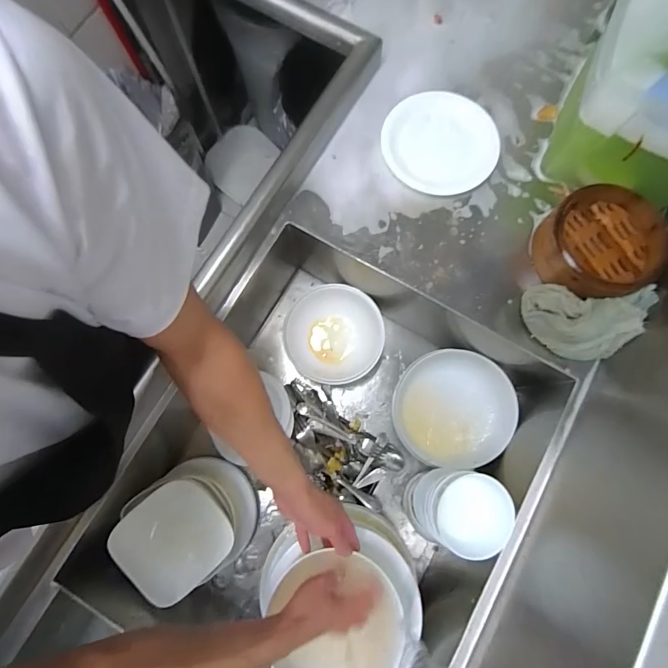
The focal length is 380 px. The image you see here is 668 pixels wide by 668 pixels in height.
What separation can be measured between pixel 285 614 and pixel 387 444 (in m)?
0.339

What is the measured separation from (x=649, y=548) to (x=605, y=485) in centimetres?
9.4

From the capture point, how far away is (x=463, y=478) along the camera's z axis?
53.5 centimetres

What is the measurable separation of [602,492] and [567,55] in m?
0.758

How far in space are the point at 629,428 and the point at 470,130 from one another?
0.545 metres

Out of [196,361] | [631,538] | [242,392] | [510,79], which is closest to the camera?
[196,361]

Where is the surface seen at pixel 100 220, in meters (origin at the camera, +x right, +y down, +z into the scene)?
(-0.130, -0.063, 0.213)

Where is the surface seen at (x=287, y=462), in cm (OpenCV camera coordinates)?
(-5.6, 15.4, 46.0)

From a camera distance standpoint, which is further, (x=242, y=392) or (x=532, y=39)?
(x=532, y=39)

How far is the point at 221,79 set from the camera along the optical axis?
1271 mm

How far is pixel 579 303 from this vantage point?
514 mm

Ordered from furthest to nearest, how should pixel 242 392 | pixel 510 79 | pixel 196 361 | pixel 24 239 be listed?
pixel 510 79
pixel 242 392
pixel 196 361
pixel 24 239

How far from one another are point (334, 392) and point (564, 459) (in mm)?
421

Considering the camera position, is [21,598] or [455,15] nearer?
[21,598]

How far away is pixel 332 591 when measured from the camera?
20.43 inches

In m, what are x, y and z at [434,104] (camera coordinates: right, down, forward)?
(0.171, -0.389, 0.648)

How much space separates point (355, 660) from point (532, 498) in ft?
1.094

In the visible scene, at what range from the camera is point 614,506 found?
0.574 meters

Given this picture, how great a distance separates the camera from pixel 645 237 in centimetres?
55.8

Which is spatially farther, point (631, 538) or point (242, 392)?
point (631, 538)

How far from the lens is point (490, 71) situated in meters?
0.693

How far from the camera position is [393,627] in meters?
0.518

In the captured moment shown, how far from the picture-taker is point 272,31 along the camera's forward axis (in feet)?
3.381
